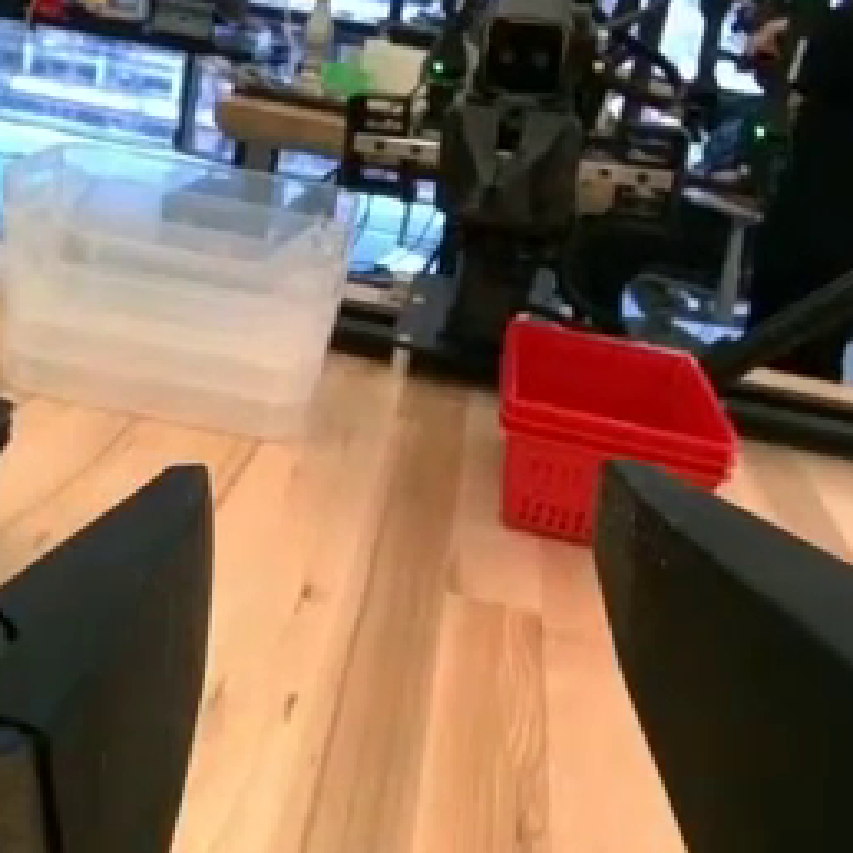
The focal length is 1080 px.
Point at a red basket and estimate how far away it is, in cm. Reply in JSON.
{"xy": [636, 385], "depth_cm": 64.9}
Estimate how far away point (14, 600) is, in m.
0.074
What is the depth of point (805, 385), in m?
0.835
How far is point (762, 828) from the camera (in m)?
0.076
